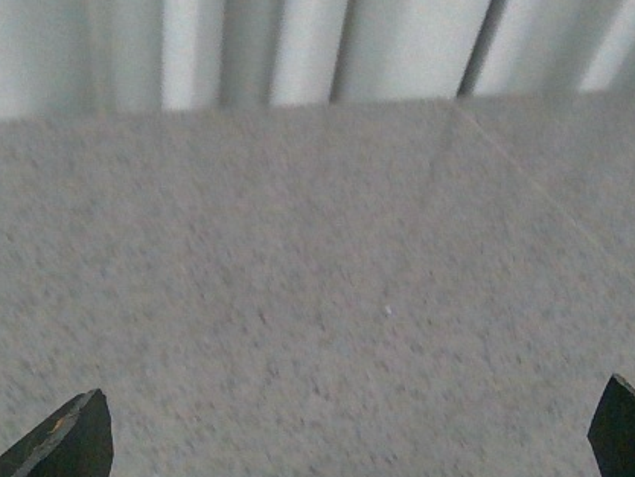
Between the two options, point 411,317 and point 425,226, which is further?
point 425,226

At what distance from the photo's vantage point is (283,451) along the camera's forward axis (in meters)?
0.233

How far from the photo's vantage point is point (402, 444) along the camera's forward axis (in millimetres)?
246

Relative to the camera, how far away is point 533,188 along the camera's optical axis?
0.433 meters

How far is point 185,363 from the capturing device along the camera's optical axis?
25.8 cm

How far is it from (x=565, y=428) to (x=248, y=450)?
0.466 ft

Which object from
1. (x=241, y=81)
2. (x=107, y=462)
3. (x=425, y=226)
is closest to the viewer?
(x=107, y=462)

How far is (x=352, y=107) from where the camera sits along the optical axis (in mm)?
483

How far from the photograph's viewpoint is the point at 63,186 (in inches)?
13.32

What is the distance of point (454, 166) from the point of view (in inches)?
17.20

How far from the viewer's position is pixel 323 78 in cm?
46.7

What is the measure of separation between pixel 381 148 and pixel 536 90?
0.705 feet

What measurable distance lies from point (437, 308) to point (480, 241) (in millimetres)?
74

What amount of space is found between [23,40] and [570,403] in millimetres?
358

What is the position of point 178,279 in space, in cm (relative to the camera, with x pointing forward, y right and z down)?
(29.7, -6.9, 2.0)

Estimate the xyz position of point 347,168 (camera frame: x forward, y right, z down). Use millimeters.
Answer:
(409, 20, -46)

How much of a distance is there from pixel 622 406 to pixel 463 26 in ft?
1.432

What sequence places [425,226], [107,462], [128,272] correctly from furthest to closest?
[425,226]
[128,272]
[107,462]

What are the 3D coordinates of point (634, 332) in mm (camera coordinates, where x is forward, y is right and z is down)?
(332, 171, 51)

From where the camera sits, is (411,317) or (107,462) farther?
(411,317)

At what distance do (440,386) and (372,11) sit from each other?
0.294m

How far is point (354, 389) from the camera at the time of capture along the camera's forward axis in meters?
0.264

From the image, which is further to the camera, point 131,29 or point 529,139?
point 529,139
